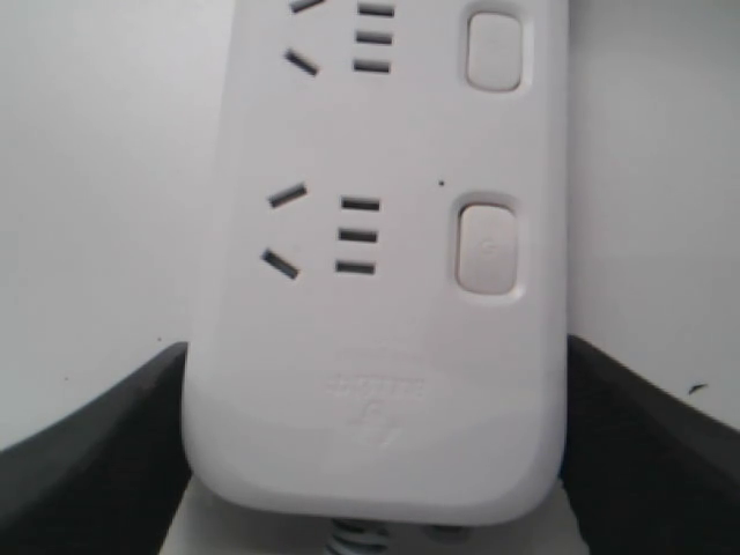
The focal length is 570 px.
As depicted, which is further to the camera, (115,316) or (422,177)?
(115,316)

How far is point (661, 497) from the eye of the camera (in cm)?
8.5

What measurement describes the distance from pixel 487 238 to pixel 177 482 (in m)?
0.076

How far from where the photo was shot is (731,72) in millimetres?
154

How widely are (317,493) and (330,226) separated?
0.156ft

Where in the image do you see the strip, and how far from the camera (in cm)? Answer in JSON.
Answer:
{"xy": [382, 348], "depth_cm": 10.4}

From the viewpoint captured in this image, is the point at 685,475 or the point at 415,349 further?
the point at 415,349

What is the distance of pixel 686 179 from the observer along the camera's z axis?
0.147 meters

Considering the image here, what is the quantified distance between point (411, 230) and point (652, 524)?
0.061 m

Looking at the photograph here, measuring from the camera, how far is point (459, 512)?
0.099 metres

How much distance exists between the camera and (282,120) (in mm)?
113

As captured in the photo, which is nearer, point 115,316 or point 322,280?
point 322,280

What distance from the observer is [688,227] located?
0.145 m

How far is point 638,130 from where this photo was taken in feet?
0.491

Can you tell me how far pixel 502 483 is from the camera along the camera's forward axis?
10.0 centimetres

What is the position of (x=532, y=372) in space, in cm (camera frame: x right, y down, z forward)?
(3.0, 2.2, 10.4)

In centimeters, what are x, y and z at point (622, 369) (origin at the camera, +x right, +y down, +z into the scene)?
(4.6, 2.1, 10.4)
